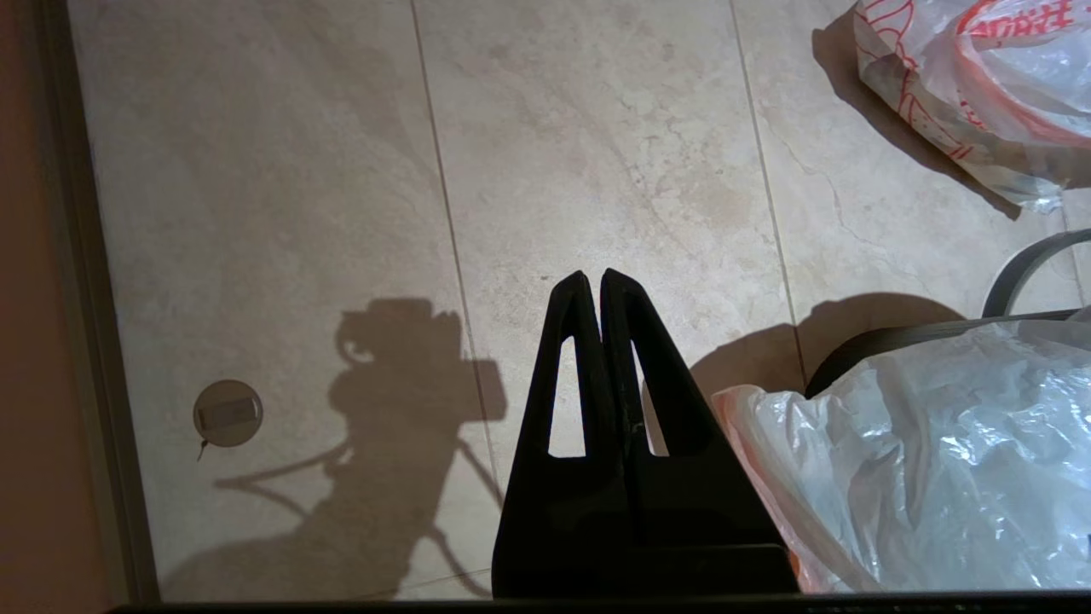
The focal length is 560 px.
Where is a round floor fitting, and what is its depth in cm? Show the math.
Location: (227, 412)
Edges: (193, 413), (262, 413)
Apparent size = 262 - 193 = 69 px
Actual size ≈ 6.0 cm
Distance = focal length × actual size / apparent size = 560 × 6.0 / 69 = 48.7 cm
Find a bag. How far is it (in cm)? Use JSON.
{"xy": [938, 461], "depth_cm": 25.3}
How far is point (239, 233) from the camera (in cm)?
50.6
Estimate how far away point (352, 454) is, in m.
0.50
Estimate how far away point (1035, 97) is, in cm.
43.3
